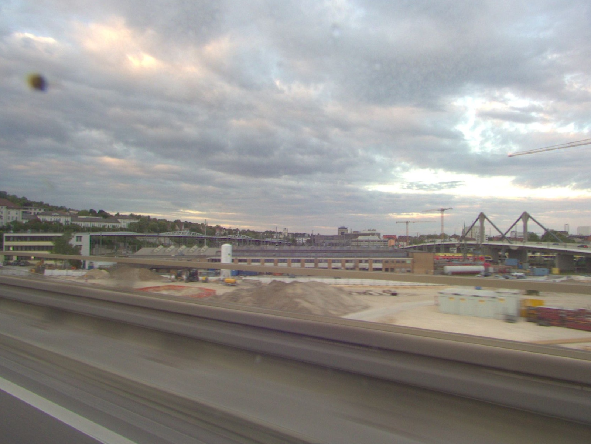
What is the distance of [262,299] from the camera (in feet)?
161

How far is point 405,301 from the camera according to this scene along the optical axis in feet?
211

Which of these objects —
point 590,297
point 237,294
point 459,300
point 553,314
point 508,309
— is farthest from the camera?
point 590,297

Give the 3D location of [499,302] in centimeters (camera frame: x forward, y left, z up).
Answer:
(4599, -2669, -1008)

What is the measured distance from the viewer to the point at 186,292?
6917cm

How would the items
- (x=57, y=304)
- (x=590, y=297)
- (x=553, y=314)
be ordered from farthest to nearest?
(x=590, y=297) → (x=553, y=314) → (x=57, y=304)

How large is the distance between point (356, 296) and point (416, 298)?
1136 centimetres

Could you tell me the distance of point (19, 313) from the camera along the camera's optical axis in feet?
20.3

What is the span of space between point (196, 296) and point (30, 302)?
61164 millimetres

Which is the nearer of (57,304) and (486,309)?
(57,304)

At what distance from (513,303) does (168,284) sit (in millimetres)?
62253

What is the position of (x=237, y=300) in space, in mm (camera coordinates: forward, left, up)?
(52252, 8311, -10761)

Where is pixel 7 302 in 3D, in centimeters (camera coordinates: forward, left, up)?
(652, 499, -135)

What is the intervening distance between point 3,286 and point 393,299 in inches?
2519

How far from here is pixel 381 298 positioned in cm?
6726

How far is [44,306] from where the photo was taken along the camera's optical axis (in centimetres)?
584

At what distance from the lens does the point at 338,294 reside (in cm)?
5316

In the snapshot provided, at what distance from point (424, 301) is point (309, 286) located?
80.1ft

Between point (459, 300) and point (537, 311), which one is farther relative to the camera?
point (459, 300)

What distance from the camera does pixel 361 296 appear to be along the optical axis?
69.5 metres

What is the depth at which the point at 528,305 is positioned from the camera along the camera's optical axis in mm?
48134

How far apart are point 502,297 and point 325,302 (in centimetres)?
2306

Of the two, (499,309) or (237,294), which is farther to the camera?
(237,294)
